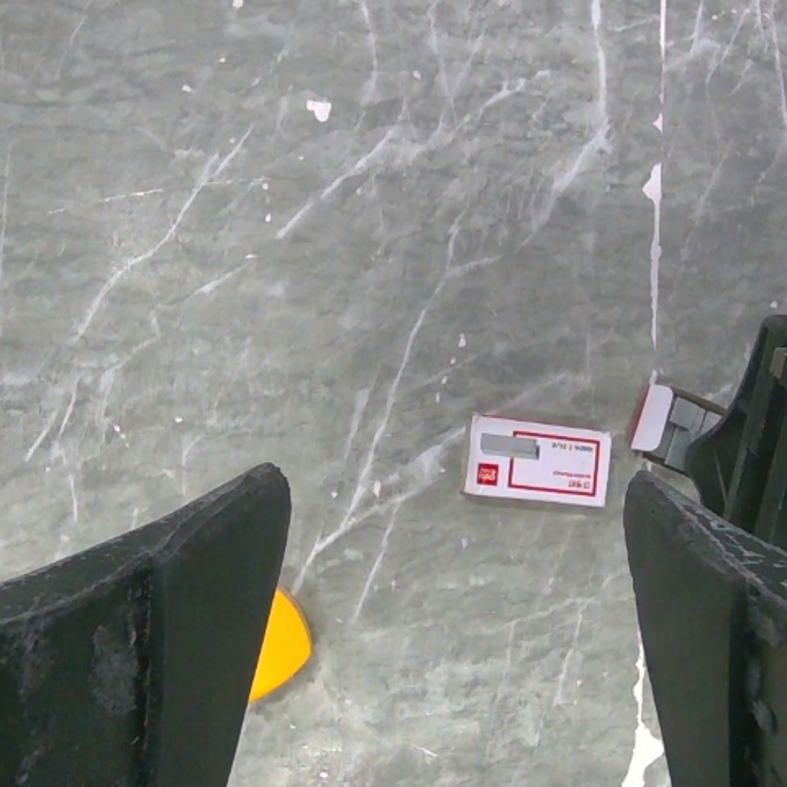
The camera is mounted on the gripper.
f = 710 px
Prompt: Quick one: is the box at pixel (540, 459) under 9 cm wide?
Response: yes

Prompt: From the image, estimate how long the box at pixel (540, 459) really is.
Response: I'd put the box at pixel (540, 459) at 6.8 cm.

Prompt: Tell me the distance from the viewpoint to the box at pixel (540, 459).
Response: It's 33.7 cm away.

